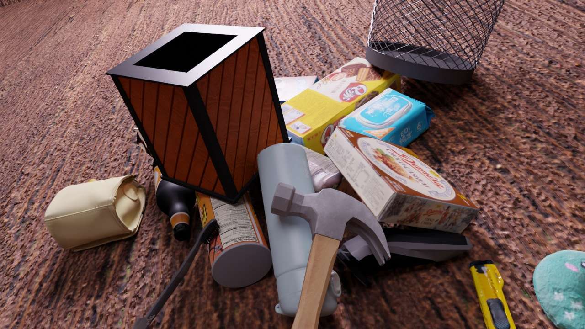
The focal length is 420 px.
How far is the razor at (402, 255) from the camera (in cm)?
48.8
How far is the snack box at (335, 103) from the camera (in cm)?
73.1
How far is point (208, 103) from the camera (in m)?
0.49
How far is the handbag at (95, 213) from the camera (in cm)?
65.7
